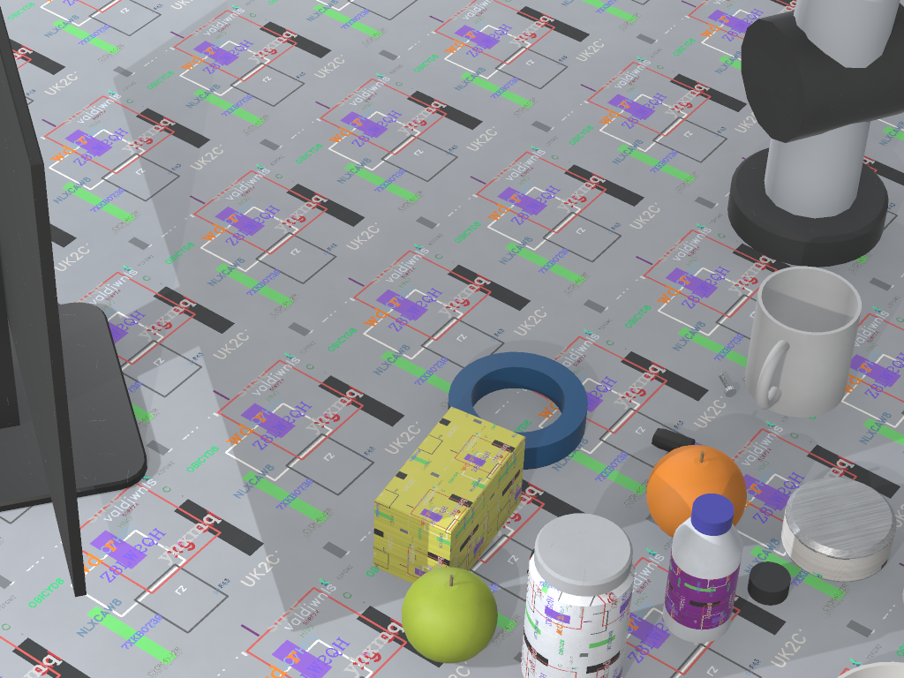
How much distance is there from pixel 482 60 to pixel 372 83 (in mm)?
112

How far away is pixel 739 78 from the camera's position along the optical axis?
2.344 m

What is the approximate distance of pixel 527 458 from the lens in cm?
193.7

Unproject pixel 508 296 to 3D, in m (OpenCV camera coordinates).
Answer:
(0.048, -0.037, 2.099)

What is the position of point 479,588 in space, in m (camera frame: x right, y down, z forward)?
(0.020, 0.181, 1.771)

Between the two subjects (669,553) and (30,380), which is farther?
(669,553)

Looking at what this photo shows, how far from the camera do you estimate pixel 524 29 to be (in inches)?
94.15

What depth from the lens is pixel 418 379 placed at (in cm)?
201.8

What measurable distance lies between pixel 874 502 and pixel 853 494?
0.68 inches

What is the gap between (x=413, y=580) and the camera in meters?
1.848

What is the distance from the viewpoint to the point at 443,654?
5.785 feet

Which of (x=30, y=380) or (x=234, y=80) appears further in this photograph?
(x=234, y=80)

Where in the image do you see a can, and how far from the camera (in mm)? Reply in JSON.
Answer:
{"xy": [839, 529], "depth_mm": 1861}

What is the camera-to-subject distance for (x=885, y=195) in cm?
216.3

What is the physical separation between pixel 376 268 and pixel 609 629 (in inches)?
20.25

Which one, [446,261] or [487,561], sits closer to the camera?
[487,561]

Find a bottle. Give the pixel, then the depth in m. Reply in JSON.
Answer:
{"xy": [704, 571], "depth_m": 1.766}

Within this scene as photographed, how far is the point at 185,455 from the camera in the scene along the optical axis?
1.943 m

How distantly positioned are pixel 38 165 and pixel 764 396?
0.729 meters
